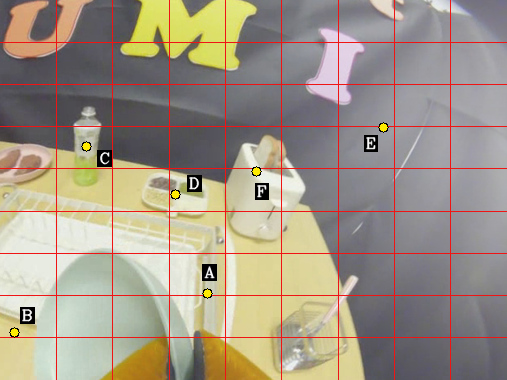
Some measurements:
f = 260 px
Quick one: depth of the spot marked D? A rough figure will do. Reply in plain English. The camera sees the spot marked D at a depth of 0.66 meters.
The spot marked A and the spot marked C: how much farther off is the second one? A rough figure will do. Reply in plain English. Along the optical axis, the spot marked C is offset behind the spot marked A by 0.13 meters.
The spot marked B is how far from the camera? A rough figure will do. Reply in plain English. The picture puts the spot marked B at a depth of 0.20 meters.
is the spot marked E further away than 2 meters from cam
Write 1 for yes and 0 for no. 0
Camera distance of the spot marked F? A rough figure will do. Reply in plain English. Along the camera's viewing axis, the spot marked F is 0.58 meters out.
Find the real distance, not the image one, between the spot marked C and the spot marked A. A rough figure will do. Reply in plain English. The direct distance between the spot marked C and the spot marked A works out to 0.45 meters.
